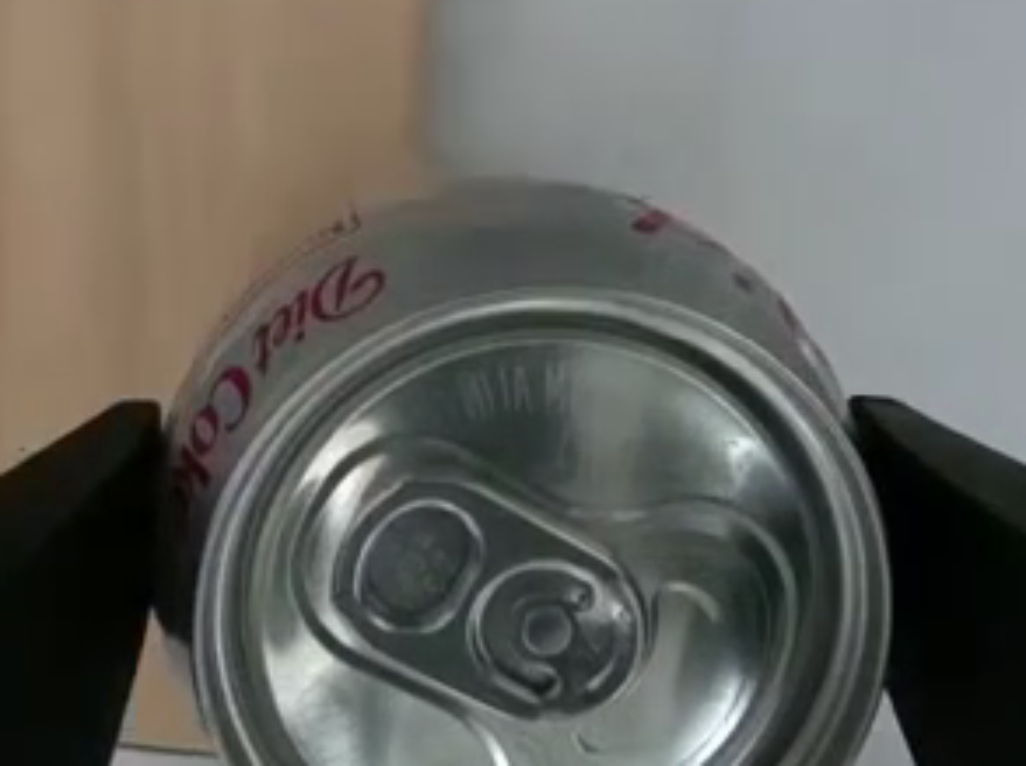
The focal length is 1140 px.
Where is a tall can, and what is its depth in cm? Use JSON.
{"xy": [527, 575], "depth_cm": 8.9}
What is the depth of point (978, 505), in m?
0.080
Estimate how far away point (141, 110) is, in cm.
23.8
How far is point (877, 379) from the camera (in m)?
0.280
